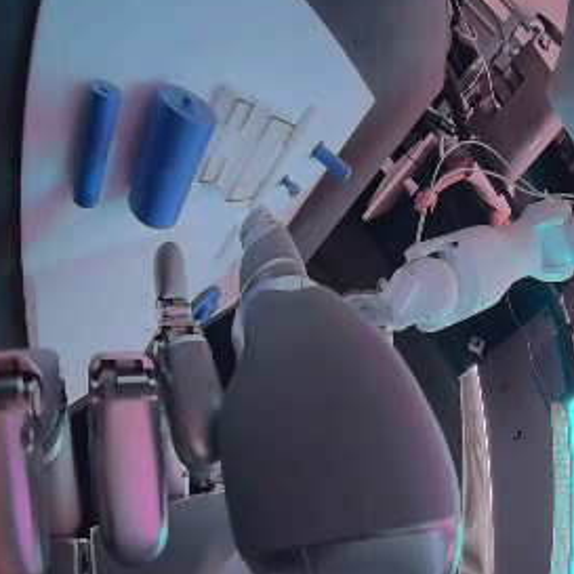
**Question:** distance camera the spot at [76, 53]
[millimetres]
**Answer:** About 76 millimetres.

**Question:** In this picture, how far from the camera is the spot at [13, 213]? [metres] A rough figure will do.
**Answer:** That's 0.09 metres.

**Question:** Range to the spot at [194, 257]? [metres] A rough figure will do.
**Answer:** 0.28 metres or so.

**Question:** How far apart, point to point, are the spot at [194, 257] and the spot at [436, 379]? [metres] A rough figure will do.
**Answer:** approx 2.78 metres

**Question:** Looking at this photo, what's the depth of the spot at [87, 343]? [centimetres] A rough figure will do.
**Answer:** Looks like 21 centimetres.

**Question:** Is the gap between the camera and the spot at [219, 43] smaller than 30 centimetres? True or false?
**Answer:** True.

